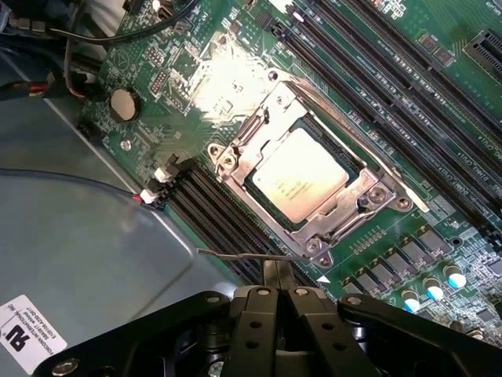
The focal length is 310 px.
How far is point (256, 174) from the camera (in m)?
0.176
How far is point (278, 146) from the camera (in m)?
0.166
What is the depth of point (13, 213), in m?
0.154
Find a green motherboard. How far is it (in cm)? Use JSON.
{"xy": [169, 102], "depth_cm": 19.2}
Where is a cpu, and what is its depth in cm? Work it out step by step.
Pixel: (300, 174)
Opposite edges: (274, 204), (325, 150)
Size in pixels = √((325 − 274)² + (204 − 150)²) = 74 px
True size ≈ 4.2 cm
Depth = focal length × true size / size in pixels = 310 × 4.2 / 74 = 17.6 cm
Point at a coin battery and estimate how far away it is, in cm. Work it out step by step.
Pixel: (122, 104)
Opposite edges: (113, 89), (137, 116)
Size in pixels = √((137 − 113)² + (116 − 89)²) = 36 px
True size ≈ 2.3 cm
Depth = focal length × true size / size in pixels = 310 × 2.3 / 36 = 19.8 cm
